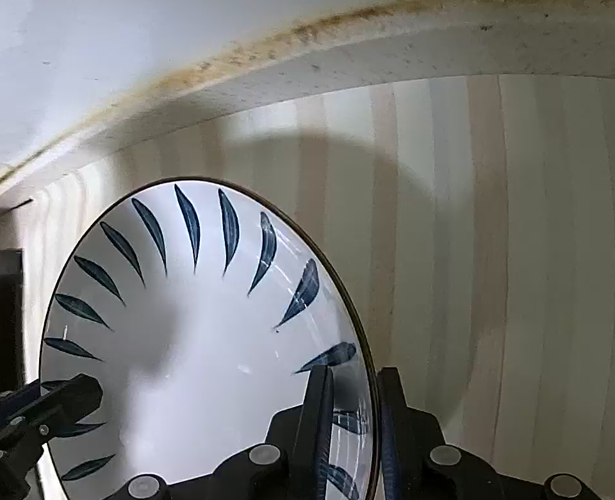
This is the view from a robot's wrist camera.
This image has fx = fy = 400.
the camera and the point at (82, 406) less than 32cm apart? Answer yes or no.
Yes.
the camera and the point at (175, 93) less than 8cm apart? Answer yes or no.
No.
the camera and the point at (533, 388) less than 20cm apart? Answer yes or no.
Yes.
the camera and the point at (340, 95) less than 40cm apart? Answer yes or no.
Yes.
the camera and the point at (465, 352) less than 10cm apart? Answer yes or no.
No.
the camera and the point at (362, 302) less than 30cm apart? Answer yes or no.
Yes.
